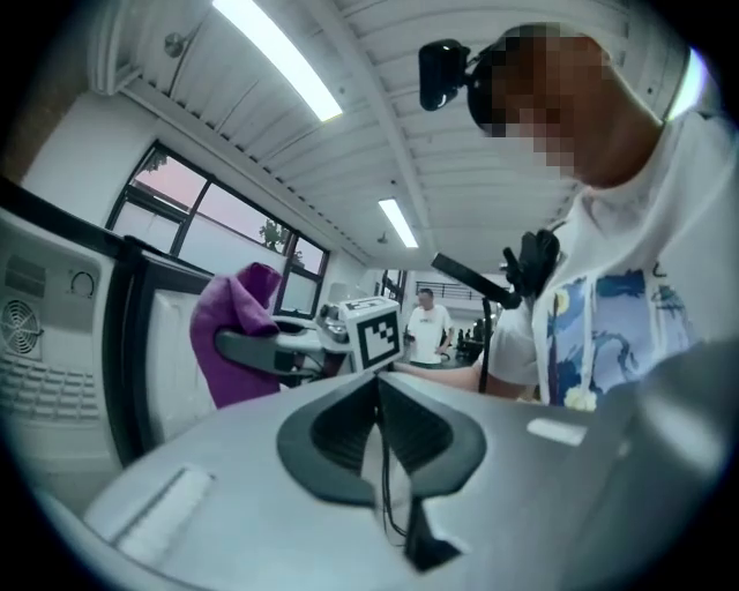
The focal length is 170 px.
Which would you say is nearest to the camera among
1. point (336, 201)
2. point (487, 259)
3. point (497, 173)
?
point (497, 173)

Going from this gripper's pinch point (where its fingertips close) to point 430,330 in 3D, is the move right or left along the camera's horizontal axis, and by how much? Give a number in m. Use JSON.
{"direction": "right", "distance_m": 0.632}

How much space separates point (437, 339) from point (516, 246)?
215.1 centimetres

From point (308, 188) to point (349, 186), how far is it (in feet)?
1.893

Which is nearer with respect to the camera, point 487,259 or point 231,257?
point 231,257

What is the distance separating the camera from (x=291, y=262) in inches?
108.89

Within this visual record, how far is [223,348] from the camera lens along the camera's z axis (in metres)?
0.111

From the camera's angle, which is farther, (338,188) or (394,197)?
(338,188)

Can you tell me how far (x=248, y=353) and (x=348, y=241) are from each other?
3474 millimetres

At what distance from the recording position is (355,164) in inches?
62.75

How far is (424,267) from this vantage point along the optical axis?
11.639 ft

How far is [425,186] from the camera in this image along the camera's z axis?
1681 mm

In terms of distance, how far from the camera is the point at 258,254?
2239mm

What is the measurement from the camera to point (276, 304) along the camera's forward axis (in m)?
2.563

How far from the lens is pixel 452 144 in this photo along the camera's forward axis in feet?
3.694

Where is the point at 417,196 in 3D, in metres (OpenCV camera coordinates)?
(0.517, -0.958, 1.652)

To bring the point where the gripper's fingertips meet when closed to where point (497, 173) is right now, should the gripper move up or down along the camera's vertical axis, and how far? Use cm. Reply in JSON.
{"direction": "up", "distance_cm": 114.7}

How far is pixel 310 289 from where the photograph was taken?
10.367 ft

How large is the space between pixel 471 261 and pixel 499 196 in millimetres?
1853

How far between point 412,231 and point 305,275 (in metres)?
1.973

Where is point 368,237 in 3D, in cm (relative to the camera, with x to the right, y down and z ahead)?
(2.5, -97.5, 319.8)

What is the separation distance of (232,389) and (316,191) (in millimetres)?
2490

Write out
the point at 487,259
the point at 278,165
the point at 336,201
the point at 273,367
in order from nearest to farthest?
the point at 273,367 → the point at 278,165 → the point at 336,201 → the point at 487,259

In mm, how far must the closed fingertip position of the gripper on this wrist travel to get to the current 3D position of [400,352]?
80

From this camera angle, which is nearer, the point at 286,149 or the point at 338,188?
the point at 286,149

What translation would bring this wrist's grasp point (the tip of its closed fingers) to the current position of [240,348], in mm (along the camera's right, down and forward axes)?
(-109, -6, 7)

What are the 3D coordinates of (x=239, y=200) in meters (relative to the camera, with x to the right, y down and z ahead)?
(-1.700, -1.182, 1.867)
